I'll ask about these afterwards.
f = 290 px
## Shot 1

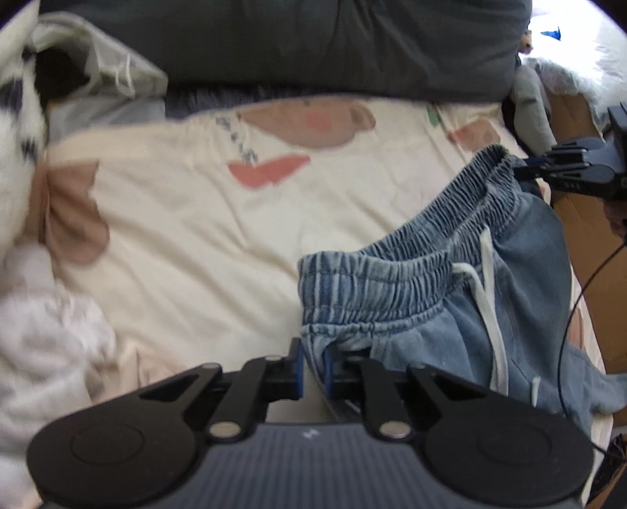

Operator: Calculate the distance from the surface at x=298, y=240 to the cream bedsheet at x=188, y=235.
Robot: 0.10 m
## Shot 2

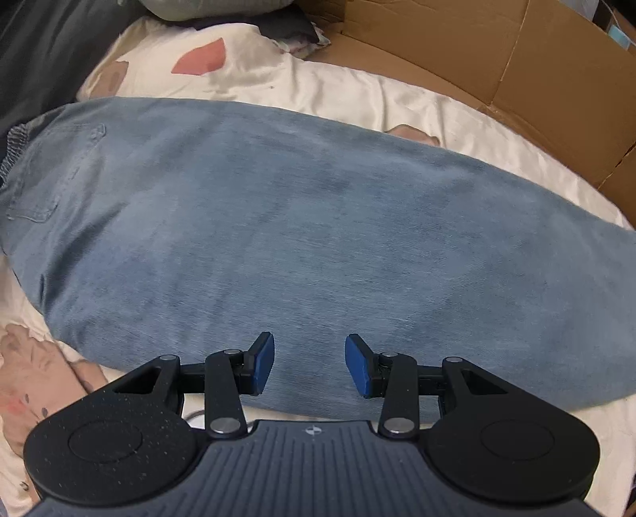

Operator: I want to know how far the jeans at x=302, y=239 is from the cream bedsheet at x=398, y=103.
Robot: 0.21 m
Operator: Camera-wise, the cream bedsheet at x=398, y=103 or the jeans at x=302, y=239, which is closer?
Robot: the jeans
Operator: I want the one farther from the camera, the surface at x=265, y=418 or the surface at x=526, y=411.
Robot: the surface at x=265, y=418
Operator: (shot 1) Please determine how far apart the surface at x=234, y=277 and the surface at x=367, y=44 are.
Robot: 0.36 m
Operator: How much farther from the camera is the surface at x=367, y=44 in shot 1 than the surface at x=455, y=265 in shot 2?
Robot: 0.09 m
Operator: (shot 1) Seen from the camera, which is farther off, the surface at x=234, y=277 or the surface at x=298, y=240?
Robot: the surface at x=298, y=240
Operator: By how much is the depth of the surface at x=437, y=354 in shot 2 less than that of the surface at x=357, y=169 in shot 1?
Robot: 0.14 m
